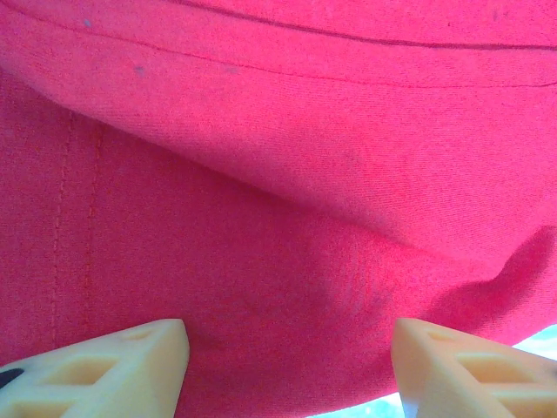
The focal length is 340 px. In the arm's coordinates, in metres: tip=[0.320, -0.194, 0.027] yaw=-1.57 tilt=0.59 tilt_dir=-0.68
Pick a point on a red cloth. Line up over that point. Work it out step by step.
Red cloth: at (285, 176)
Going straight down, the gripper lands at: (275, 327)
Error right in the picture ≈ 0.000 m
Error up in the picture ≈ 0.044 m
Picture right, in the arm's axes = (cos(yaw), sin(yaw)) = (cos(-1.57), sin(-1.57)) = (0.001, -1.000)
Picture up, in the arm's axes = (-sin(yaw), cos(yaw)) = (1.000, 0.001)
Move = error right × picture right + error up × picture up = 0.000 × (0.001, -1.000) + 0.044 × (1.000, 0.001) = (0.044, 0.000) m
Target = tip + move = (0.320, -0.194) + (0.044, 0.000) = (0.364, -0.194) m
Length of the move = √(0.044² + 0.000²) = 0.044 m
Lined up before moving (within 0.02 m)? 0.044 ≥ 0.02, so no
